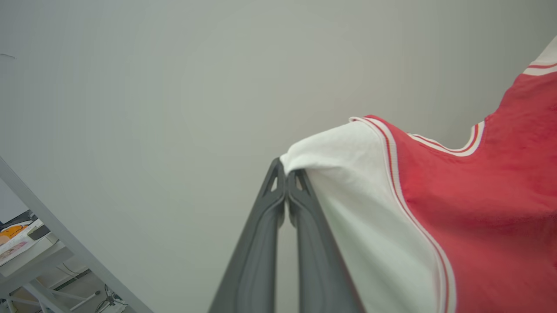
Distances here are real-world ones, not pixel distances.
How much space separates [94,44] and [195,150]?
0.22m

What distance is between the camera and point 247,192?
346 millimetres

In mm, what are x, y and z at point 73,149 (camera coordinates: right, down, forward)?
(-320, 1, 320)

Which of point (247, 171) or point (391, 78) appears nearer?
point (247, 171)

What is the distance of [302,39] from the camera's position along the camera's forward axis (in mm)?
345

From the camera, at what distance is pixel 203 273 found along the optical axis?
0.39 meters

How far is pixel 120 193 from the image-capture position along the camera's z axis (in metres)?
0.31

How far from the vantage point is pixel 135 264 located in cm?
35.5

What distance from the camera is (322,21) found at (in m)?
0.34

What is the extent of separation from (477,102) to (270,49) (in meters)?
0.45

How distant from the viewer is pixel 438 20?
38.1 centimetres

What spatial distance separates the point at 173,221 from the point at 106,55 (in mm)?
270

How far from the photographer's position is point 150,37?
12.15 inches

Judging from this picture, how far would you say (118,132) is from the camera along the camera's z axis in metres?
0.32

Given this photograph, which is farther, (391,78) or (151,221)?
(391,78)

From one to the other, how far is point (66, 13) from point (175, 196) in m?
0.32

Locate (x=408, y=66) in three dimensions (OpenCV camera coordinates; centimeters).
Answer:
(24.6, -15.6, 39.1)

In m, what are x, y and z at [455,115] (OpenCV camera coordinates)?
(0.367, -0.070, 0.424)

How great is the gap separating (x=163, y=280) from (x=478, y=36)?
0.78m

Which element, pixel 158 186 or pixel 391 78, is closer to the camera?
pixel 158 186
